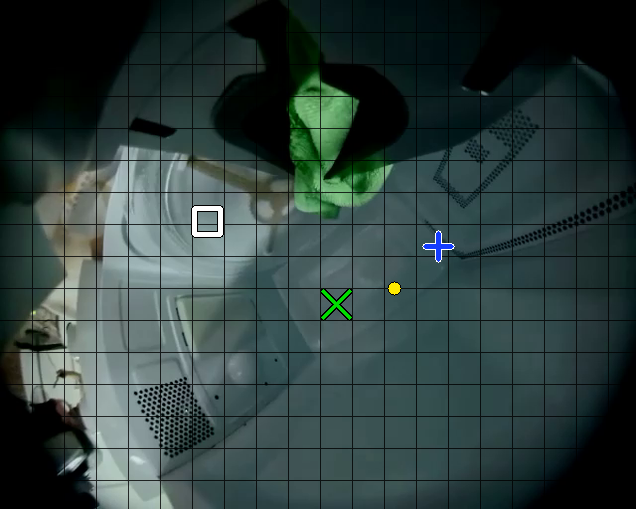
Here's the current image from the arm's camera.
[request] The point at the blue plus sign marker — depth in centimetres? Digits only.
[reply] 19.3
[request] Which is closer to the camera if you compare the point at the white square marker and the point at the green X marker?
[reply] point at the white square marker
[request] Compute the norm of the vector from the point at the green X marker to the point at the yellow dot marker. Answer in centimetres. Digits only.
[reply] 10.2
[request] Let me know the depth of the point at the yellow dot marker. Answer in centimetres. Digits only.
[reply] 21.9
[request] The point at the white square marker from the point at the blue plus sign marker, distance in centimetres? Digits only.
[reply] 30.6
